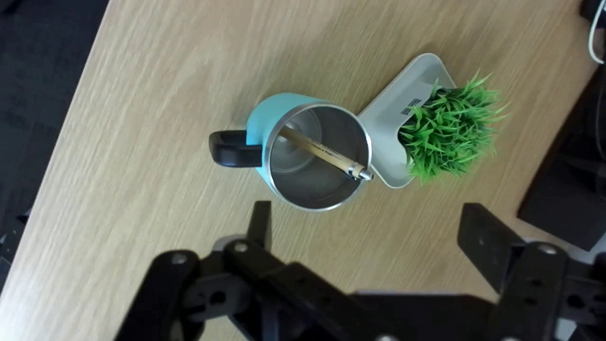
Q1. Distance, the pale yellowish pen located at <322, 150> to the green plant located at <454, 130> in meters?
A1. 0.134 m or so.

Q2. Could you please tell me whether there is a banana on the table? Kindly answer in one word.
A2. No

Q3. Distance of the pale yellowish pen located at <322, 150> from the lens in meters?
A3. Around 0.298 m.

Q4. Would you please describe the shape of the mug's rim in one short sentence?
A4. The mug's rim is round.

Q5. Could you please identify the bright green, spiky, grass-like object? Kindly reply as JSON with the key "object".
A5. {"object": "plant"}

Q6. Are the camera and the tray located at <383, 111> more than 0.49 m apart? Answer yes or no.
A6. no

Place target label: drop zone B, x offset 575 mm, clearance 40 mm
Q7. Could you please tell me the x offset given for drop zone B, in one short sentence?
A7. The x offset for drop zone B is 575 mm.

